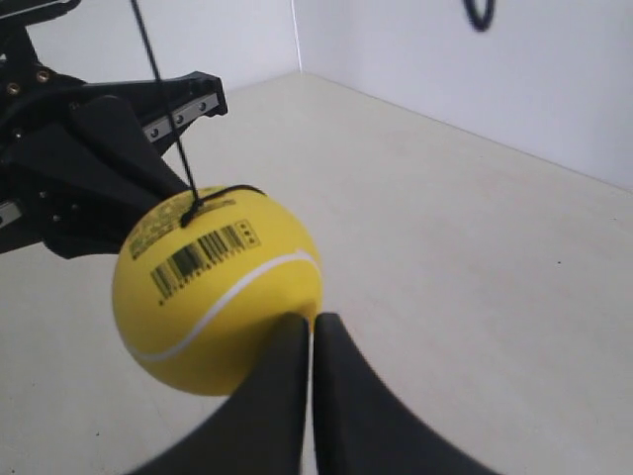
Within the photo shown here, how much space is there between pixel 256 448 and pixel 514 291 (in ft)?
1.199

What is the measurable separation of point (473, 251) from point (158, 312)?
375mm

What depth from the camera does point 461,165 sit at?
0.572 metres

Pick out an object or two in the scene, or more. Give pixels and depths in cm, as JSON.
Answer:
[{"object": "ball", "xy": [213, 287], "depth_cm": 10.3}]

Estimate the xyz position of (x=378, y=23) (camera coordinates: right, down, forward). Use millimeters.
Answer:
(89, -275, 694)

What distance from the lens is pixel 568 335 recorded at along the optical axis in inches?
13.58

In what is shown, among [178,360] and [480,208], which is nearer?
[178,360]

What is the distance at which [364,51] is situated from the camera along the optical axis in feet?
2.466

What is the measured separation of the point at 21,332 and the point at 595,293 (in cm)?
47.3

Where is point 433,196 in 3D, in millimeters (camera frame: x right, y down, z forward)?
(127, -23, 524)

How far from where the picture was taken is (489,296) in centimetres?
38.8

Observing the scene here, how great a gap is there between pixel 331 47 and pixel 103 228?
712mm

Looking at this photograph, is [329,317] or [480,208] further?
[480,208]

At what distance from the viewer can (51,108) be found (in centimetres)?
18.7

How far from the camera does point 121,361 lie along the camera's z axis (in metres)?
0.381

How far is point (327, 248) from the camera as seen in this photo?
1.540ft

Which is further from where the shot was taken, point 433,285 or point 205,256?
point 433,285

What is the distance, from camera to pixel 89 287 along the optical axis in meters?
0.467
